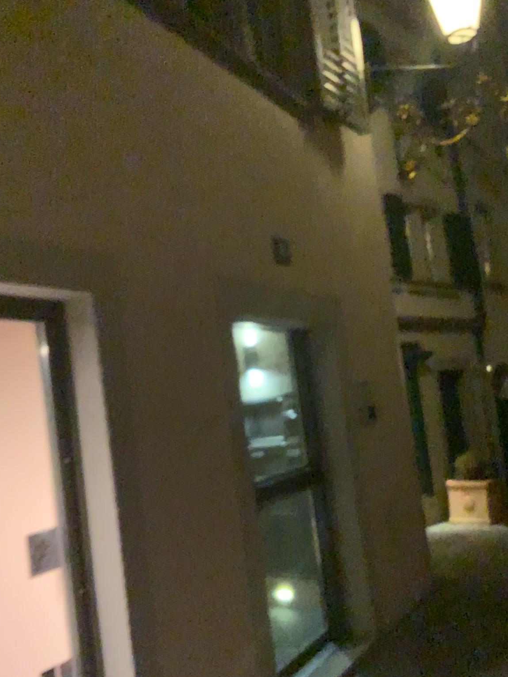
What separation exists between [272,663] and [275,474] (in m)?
1.36

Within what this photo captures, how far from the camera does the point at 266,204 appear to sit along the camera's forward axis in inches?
162

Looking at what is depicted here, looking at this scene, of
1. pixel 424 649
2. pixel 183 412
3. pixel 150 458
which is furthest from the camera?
pixel 424 649

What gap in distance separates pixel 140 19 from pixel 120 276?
1248 millimetres

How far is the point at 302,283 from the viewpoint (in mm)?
4387

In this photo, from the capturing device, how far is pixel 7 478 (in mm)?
2800

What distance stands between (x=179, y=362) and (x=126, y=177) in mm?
802

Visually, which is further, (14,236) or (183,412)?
(183,412)

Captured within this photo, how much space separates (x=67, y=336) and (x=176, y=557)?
98 centimetres

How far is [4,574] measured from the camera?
110 inches

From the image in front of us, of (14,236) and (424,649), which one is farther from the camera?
(424,649)

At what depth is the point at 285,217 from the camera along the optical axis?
14.2 ft

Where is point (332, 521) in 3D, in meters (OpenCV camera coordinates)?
(0.52, 1.22, 4.71)

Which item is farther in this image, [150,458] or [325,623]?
[325,623]

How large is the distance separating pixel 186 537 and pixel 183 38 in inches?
94.7

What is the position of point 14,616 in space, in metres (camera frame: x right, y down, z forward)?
(-0.93, 1.08, 2.77)

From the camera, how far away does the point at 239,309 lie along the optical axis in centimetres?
370

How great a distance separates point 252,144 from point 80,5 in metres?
1.39

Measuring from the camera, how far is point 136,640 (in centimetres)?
261

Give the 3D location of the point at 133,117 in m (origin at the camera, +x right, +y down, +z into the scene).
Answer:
(-0.51, -0.93, 3.06)

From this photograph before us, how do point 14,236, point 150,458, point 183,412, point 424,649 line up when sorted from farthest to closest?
point 424,649
point 183,412
point 150,458
point 14,236

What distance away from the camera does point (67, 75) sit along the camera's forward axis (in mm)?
2729

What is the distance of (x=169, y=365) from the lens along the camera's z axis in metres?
3.04
